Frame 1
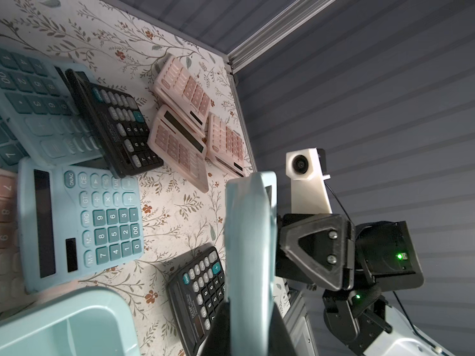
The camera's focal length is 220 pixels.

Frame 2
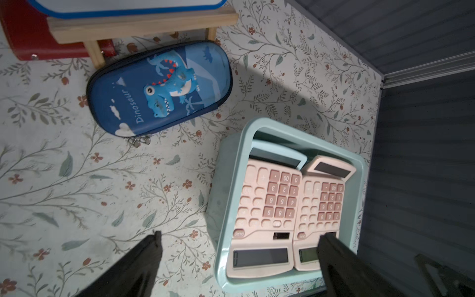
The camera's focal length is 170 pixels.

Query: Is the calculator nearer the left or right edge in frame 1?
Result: left
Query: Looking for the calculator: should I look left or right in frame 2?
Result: right
